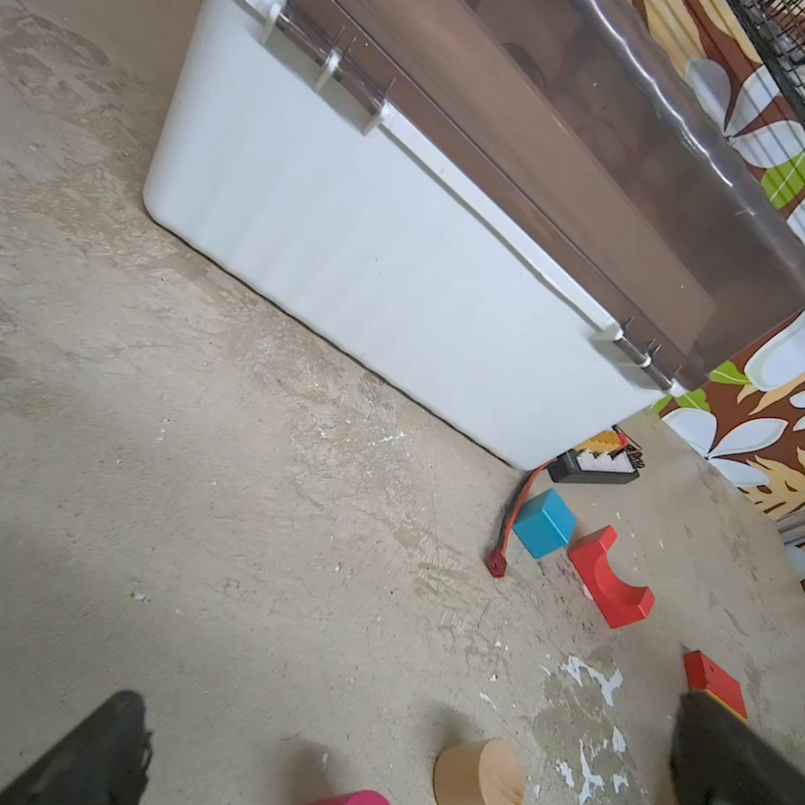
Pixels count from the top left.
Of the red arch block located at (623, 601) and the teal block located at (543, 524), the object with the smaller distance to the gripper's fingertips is the teal block.
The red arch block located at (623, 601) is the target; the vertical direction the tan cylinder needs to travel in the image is up.
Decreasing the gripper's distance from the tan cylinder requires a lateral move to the right.
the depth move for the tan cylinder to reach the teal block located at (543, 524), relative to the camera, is farther
